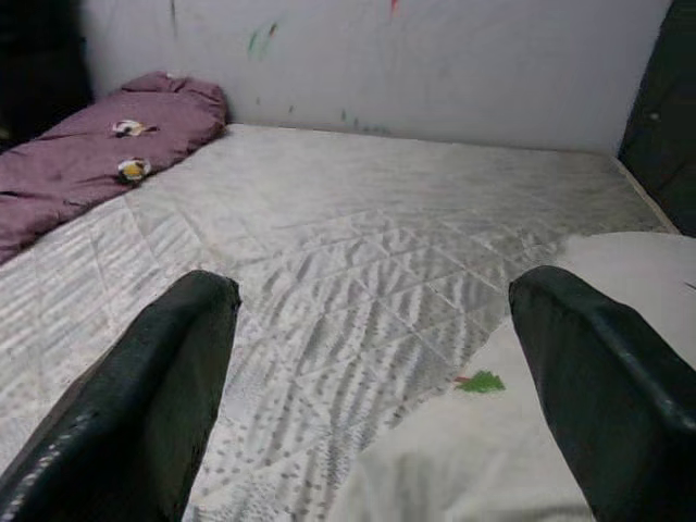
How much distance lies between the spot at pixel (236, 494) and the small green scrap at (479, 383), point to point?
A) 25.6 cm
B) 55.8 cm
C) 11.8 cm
A) 25.6 cm
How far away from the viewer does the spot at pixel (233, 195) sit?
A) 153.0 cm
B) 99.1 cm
B) 99.1 cm
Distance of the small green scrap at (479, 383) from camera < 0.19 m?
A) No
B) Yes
A) No
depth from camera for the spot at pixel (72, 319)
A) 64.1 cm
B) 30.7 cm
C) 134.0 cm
A) 64.1 cm
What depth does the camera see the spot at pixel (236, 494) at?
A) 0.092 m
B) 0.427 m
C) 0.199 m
B) 0.427 m
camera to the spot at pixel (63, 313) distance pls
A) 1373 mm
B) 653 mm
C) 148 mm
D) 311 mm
B) 653 mm
